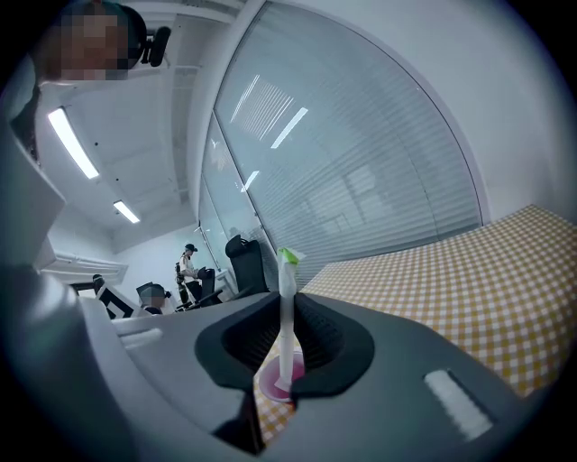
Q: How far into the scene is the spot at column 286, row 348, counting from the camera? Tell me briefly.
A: The spot at column 286, row 348 sits about 10.3 cm away.
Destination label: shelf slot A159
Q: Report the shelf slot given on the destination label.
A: A159
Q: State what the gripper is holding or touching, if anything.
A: A slim white item with a green tip
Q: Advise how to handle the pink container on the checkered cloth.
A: Approach it slowly from above and avoid bumping its rim, so it doesn't tip over.
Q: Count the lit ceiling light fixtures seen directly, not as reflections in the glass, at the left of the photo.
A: Two
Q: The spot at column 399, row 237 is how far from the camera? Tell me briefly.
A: About 39.3 cm.
